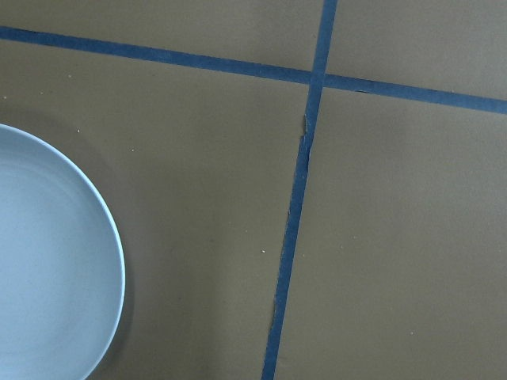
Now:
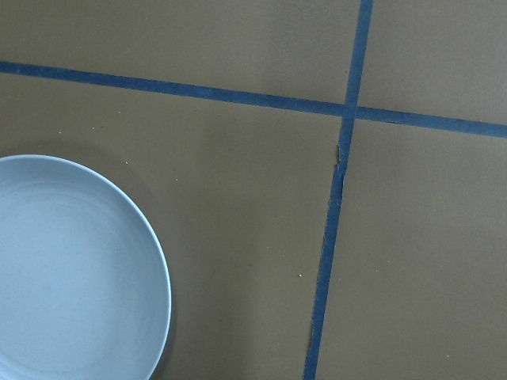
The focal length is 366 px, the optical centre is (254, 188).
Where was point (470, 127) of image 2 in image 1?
[442, 97]
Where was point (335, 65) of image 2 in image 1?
[303, 28]
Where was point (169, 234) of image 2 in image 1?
[126, 208]
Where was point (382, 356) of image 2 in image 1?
[346, 334]
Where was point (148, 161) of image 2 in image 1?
[102, 130]
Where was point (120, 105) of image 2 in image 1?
[71, 68]
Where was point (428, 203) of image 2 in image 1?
[397, 177]
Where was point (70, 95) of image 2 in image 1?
[15, 56]
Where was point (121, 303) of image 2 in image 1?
[74, 280]
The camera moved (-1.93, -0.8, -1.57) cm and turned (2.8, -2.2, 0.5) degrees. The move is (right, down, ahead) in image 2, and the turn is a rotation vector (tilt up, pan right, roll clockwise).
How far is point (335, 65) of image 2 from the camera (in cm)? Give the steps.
Same point in image 1: (303, 28)
Lens distortion: small
Corrected for the turn = (303, 28) rotated by (-2.8, 2.2, -0.5) degrees = (315, 48)
Disparity in x = 315 - 335 = -20 px
Pixels from centre = 315 - 254 = 61 px
Depth = (focal length · move right - pixels from centre · move ahead) / disparity = (366 · (-1.93) - 61 · (-1.57)) / (-20) = (-706.38 - (-95.77)) / (-20) = -610.61 / (-20) = 30.5 cm
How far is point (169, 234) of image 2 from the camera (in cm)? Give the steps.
Same point in image 1: (126, 208)
Lens distortion: small
Corrected for the turn = (126, 208) rotated by (-2.8, 2.2, -0.5) degrees = (141, 227)
Disparity in x = 141 - 169 = -28 px
Pixels from centre = 141 - 254 = -113 px
Depth = (focal length · move right - pixels from centre · move ahead) / disparity = (366 · (-1.93) - (-113) · (-1.57)) / (-28) = (-706.38 - 177.41) / (-28) = -883.79 / (-28) = 31.6 cm
